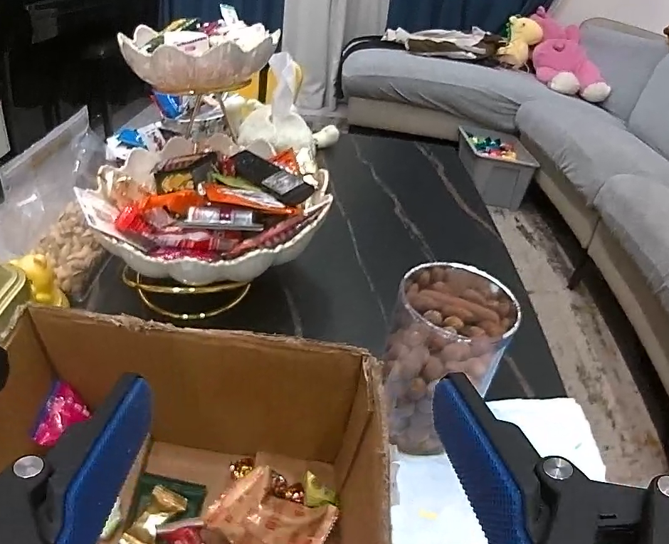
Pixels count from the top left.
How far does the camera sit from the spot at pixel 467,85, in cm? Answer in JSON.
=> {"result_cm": 161.7}
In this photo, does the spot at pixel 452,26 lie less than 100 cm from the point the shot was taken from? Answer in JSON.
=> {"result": false}
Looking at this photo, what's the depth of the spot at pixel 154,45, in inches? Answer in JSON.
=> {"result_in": 16.7}
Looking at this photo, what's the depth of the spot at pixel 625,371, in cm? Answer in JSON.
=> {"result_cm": 99.1}
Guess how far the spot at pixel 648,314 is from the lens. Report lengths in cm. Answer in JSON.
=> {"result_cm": 86.3}
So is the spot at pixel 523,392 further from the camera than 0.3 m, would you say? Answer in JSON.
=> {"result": true}
